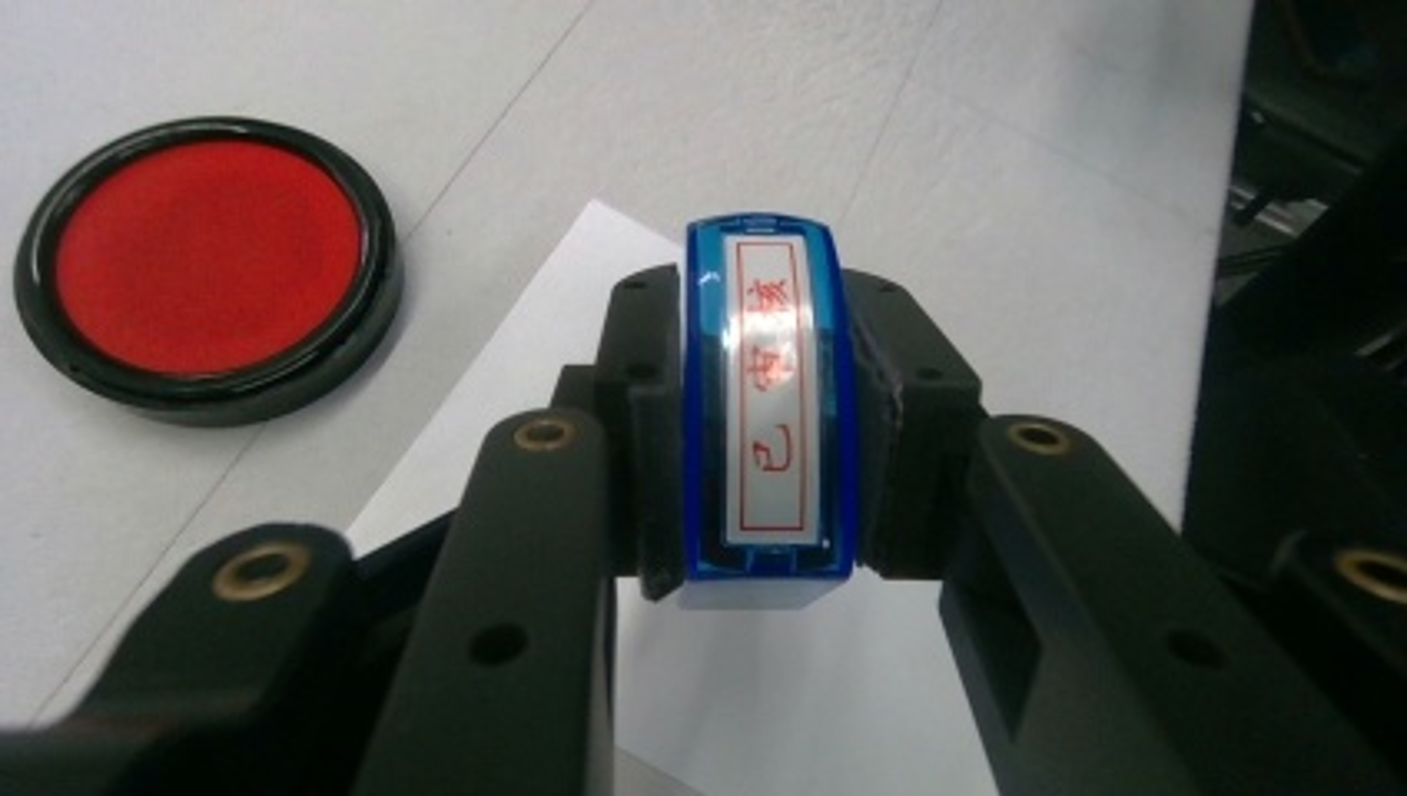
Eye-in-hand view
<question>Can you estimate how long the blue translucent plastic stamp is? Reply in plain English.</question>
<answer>Maybe 46 millimetres.</answer>
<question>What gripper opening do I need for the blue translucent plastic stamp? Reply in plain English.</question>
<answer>It's about 20 millimetres across.</answer>
